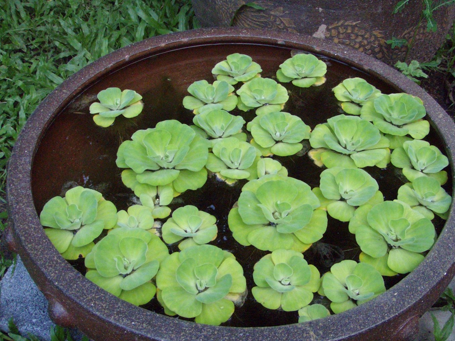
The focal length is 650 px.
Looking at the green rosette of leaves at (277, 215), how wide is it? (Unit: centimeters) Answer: 13.0 cm
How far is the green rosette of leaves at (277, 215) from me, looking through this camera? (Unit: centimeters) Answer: 87.7 cm
